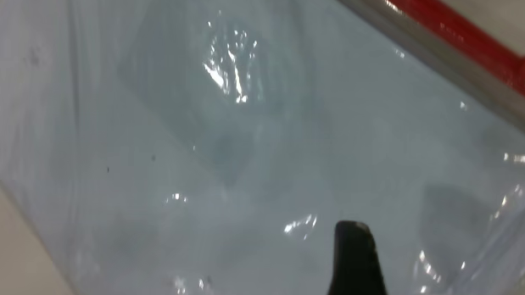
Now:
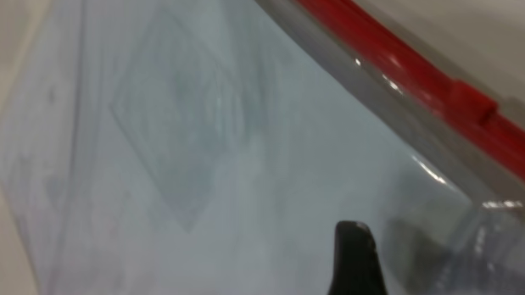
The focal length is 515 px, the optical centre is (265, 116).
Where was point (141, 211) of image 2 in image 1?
[170, 174]
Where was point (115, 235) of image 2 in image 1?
[141, 197]
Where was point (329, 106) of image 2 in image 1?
[375, 73]
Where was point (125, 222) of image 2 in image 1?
[152, 185]
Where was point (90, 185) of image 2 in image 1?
[102, 151]
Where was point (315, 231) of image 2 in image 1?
[366, 183]
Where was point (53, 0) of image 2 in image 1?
out of view
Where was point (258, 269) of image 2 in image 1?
[309, 218]
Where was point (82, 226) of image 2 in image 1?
[98, 192]
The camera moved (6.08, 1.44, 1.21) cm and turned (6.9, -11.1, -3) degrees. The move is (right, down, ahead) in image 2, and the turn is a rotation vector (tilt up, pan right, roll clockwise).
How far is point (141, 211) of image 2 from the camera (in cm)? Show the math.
Same point in image 1: (170, 174)
Lens distortion: small
With the camera's turn undone = (170, 174) rotated by (-6.9, 11.1, 3) degrees = (265, 234)
Shift in x = 265 - 141 = 124 px
Pixels from centre = 265 - 265 = 0 px
Depth = (focal length * move right - pixels from centre * move ahead) / shift = (515 * 6.08 - 0 * 1.21) / 124 = (3131.2 - 0) / 124 = 3131.2 / 124 = 25.3 cm
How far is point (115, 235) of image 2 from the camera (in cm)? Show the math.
Same point in image 1: (141, 197)
Lens distortion: small
With the camera's turn undone = (141, 197) rotated by (-6.9, 11.1, 3) degrees = (236, 255)
Shift in x = 236 - 115 = 121 px
Pixels from centre = 236 - 265 = -29 px
Depth = (focal length * move right - pixels from centre * move ahead) / shift = (515 * 6.08 - (-29) * 1.21) / 121 = (3131.2 - (-35.09)) / 121 = 3166.29 / 121 = 26.2 cm
